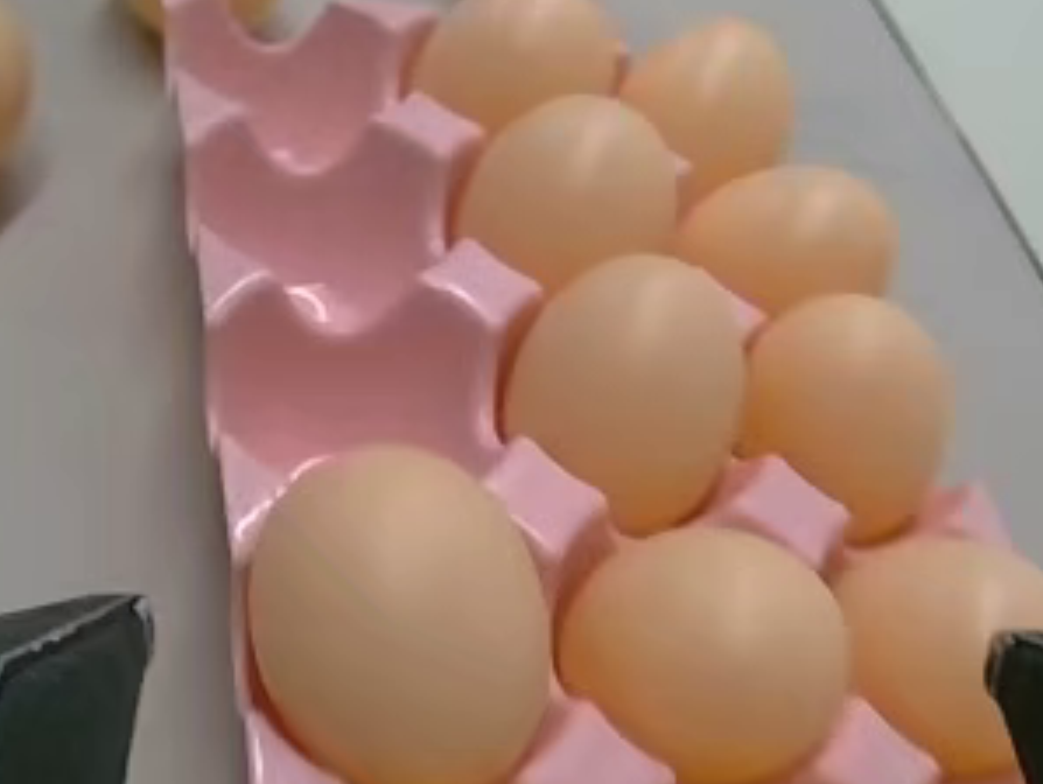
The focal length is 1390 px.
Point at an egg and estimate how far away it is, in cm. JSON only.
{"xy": [393, 603], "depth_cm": 17.2}
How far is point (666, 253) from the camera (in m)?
0.26
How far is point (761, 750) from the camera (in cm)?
19.2
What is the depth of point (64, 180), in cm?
27.2
